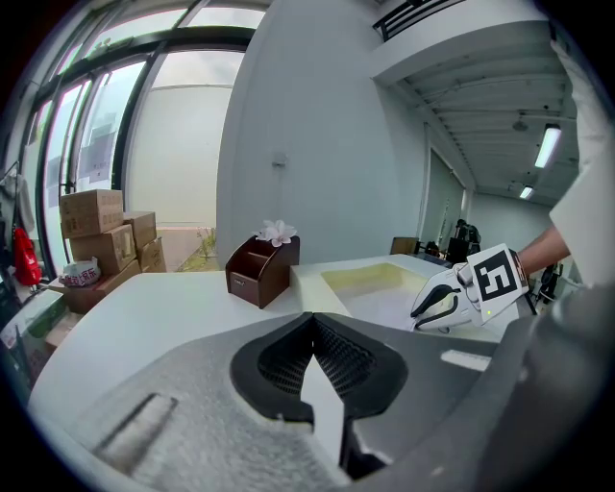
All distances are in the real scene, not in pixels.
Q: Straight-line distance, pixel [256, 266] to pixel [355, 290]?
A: Around 24.0 cm, point to point.
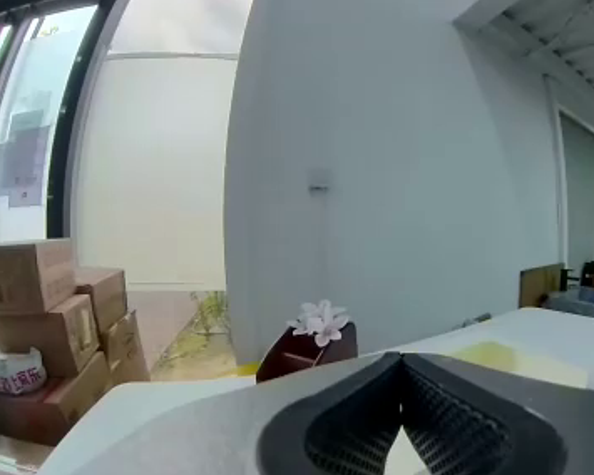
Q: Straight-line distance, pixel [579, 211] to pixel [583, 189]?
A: Around 27.7 cm, point to point.
